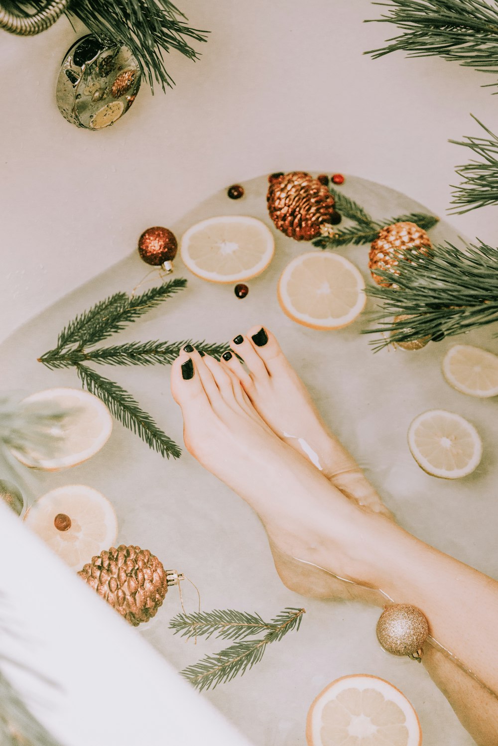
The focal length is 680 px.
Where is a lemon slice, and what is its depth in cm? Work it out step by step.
Position in the image: (64, 430)
Opposite edges: (16, 457), (104, 404)
Apparent span = sqrt((104 - 16)^2 + (457 - 404)^2) = 103 px
True span ≈ 8.4 cm
Depth = focal length * true span / apparent span = 680 * 8.4 / 103 = 55.5 cm
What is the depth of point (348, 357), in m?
0.63
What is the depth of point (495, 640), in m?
0.47
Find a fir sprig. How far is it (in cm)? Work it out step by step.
Position in the image: (233, 632)
Opposite edges: (181, 672), (305, 612)
Apparent span = sqrt((305 - 181)^2 + (672 - 612)^2) = 138 px
True span ≈ 10.6 cm
Depth = focal length * true span / apparent span = 680 * 10.6 / 138 = 52.2 cm
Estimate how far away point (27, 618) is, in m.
0.32
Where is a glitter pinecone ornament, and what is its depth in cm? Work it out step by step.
Position in the image: (130, 581)
Opposite edges: (87, 563), (165, 595)
Apparent span = sqrt((165 - 87)^2 + (595 - 563)^2) = 84 px
True span ≈ 6.2 cm
Depth = focal length * true span / apparent span = 680 * 6.2 / 84 = 50.2 cm
